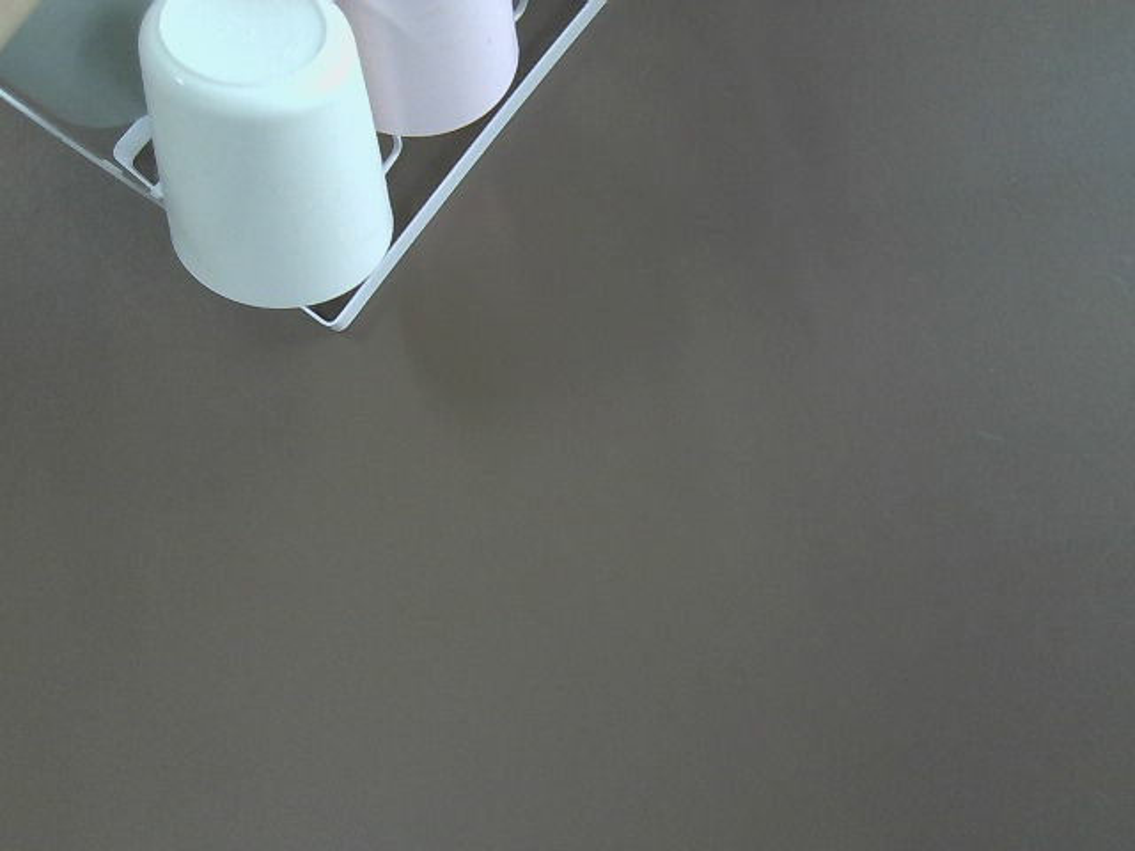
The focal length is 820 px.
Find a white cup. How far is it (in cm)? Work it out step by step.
Location: (266, 146)
Opposite edges: (158, 167), (370, 126)
Apparent span = sqrt((370 - 158)^2 + (167 - 126)^2) = 216 px
Actual span ≈ 6.2 cm
Distance from the camera = focal length * actual span / apparent span = 820 * 6.2 / 216 = 23.5 cm
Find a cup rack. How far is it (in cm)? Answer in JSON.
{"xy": [435, 163], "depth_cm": 38.2}
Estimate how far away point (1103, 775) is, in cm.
35.9
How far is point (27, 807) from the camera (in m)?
0.361
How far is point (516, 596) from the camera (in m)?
0.367
